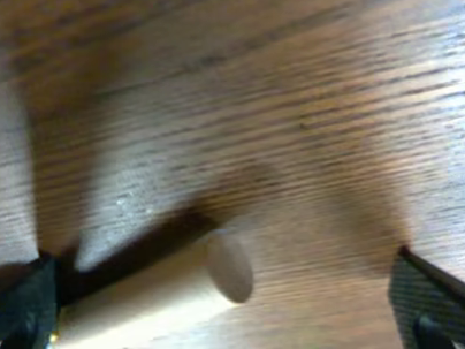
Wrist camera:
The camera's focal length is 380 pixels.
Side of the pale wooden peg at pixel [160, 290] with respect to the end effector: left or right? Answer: Left, as far as I can tell.
